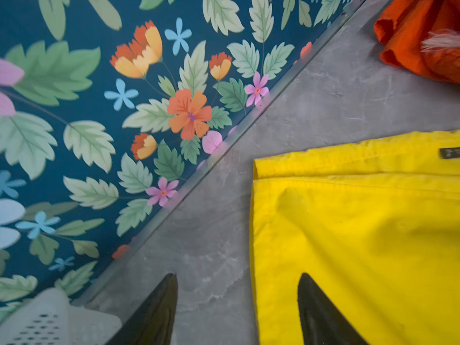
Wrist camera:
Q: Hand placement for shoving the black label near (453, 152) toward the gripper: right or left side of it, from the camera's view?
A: Right.
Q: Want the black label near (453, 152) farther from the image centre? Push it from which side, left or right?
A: Left.
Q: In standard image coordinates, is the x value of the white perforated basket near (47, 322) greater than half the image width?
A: No.
